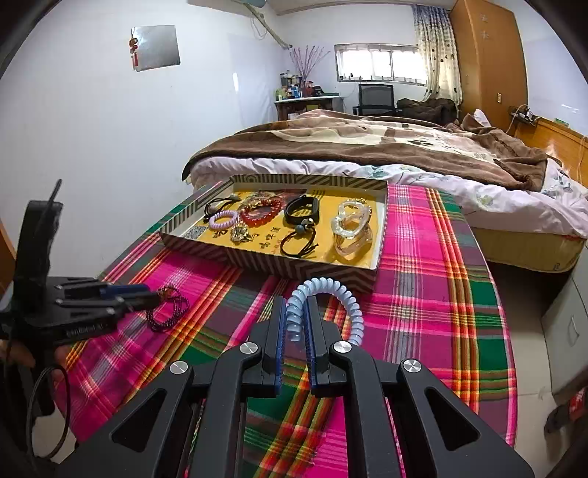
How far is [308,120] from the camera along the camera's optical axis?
3.835ft

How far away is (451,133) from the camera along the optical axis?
1318 mm

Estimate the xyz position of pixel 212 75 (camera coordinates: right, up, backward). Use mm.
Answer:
(-689, 1480, -1445)

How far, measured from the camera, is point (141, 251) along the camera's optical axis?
34.3 centimetres

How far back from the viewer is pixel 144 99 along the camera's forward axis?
1015mm

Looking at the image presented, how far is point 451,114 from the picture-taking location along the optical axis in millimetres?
1672

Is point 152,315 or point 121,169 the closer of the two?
point 152,315

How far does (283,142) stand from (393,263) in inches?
34.40

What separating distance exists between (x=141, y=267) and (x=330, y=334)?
0.336m

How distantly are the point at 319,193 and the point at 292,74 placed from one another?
114.31 inches

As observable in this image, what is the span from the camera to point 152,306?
189mm

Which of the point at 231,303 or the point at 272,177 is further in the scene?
the point at 272,177

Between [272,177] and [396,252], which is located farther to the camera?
[272,177]

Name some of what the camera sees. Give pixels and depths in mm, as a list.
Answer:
- beads (167, 309): 232 mm
- bed (368, 147): 817 mm
- yellow floor (265, 241): 312 mm

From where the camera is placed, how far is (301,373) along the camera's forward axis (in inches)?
6.42

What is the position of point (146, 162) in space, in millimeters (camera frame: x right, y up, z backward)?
(-967, 558, -1200)

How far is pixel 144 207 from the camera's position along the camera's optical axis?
1273 millimetres

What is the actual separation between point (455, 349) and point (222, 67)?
91.26 inches
